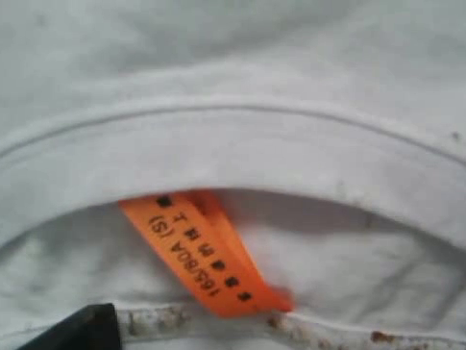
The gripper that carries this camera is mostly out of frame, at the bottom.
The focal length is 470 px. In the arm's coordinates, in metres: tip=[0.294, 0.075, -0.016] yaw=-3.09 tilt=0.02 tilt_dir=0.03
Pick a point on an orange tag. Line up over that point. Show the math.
Orange tag: at (185, 226)
Going straight down, the gripper lands at: (307, 335)
Gap right in the image ≈ -0.027 m
Gap up in the image ≈ 0.030 m
Image right, in the arm's axes = (cos(yaw), sin(yaw)) = (cos(-3.09), sin(-3.09)) = (-0.999, -0.052)
Image up, in the arm's axes = (-sin(yaw), cos(yaw)) = (0.052, -0.999)
Move = gap right · image right + gap up · image up = -0.027 · (-0.999, -0.052) + 0.030 · (0.052, -0.999) = (0.029, -0.029) m
Target = tip + move = (0.294, 0.075) + (0.029, -0.029) = (0.323, 0.046) m
Distance to move = √(0.029² + (-0.029)²) = 0.041 m
Already lined up (within 0.02 m)? 0.041 ≥ 0.02, so no
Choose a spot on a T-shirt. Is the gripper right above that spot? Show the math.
T-shirt: at (404, 158)
Going straight down, the gripper lands at: (307, 335)
Gap right in the image ≈ 0.021 m
Gap up in the image ≈ 0.046 m
Image right, in the arm's axes = (cos(yaw), sin(yaw)) = (cos(-3.09), sin(-3.09)) = (-0.999, -0.052)
Image up, in the arm's axes = (-sin(yaw), cos(yaw)) = (0.052, -0.999)
Move = gap right · image right + gap up · image up = 0.021 · (-0.999, -0.052) + 0.046 · (0.052, -0.999) = (-0.019, -0.047) m
Target = tip + move = (0.294, 0.075) + (-0.019, -0.047) = (0.275, 0.028) m
Distance to move = √((-0.019)² + (-0.047)²) = 0.051 m
Lined up (within 0.02 m)? 0.051 ≥ 0.02, so no
